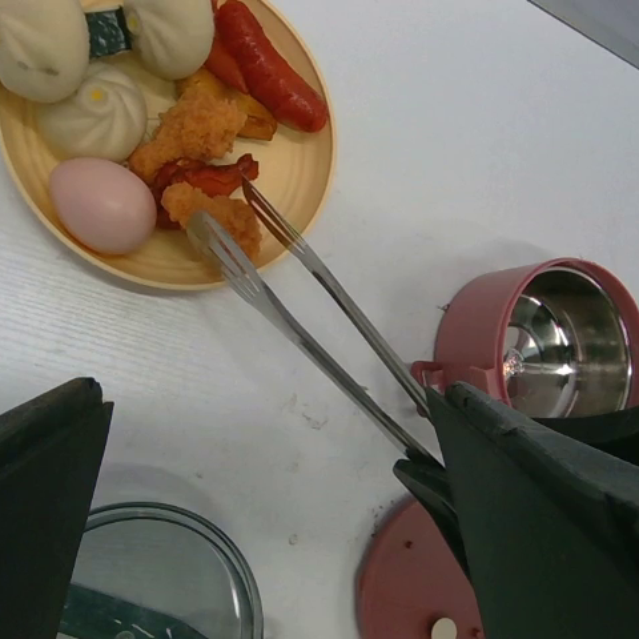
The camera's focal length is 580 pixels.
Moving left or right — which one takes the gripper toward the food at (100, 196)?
Left

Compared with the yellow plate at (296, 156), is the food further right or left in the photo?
Left

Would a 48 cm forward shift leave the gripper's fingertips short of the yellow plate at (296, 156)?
No

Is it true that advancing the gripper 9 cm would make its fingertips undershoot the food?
Yes

